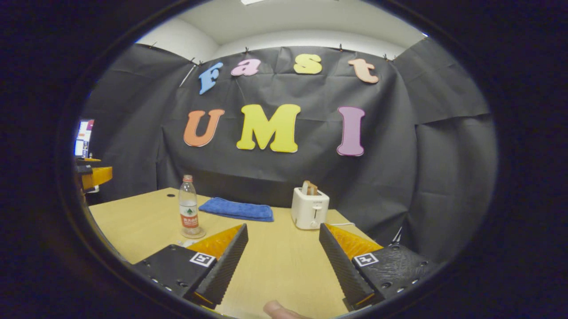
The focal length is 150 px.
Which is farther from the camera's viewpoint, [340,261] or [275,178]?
[275,178]

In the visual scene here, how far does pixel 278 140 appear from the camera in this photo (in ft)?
2.489

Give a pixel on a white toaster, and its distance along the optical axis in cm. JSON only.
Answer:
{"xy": [310, 207], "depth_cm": 50.6}

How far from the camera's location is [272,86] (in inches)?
30.83

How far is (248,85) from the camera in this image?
794 mm

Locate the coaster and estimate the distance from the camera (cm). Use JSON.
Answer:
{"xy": [198, 233], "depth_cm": 36.6}

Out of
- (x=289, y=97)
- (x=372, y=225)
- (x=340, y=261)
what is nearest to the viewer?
(x=340, y=261)

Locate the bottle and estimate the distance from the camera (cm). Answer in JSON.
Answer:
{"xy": [188, 208], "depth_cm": 33.3}

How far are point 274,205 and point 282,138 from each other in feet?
1.402

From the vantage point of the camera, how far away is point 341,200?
0.725 metres

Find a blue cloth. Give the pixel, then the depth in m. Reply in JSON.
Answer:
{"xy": [236, 209], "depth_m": 0.637}

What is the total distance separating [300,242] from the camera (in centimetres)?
41.8

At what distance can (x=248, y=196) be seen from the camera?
2.544ft

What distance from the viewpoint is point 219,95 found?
832 millimetres

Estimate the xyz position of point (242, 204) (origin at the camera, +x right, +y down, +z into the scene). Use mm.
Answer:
(-233, 259, 728)

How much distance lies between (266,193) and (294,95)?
663 millimetres

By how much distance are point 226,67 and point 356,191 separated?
4.511 feet

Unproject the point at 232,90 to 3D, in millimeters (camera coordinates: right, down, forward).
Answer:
(-368, -565, 820)

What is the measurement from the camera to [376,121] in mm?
621

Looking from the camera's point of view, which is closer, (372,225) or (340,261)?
(340,261)

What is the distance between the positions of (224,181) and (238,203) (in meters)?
0.169
